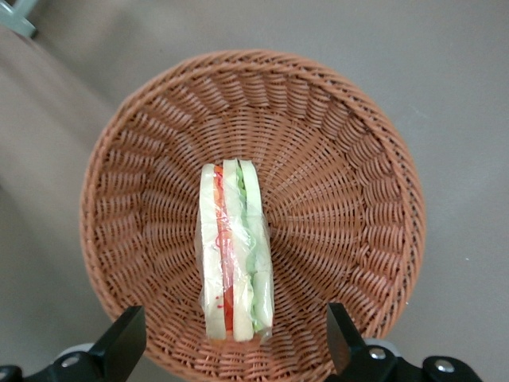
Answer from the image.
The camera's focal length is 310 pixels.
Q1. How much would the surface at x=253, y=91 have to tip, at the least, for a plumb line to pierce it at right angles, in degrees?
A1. 65°

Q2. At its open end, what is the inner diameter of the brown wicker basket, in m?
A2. 0.27 m

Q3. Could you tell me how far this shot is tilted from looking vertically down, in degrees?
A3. 7°

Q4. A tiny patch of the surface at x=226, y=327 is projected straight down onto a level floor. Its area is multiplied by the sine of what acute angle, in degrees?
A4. 78°

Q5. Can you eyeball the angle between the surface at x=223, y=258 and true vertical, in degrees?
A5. 49°

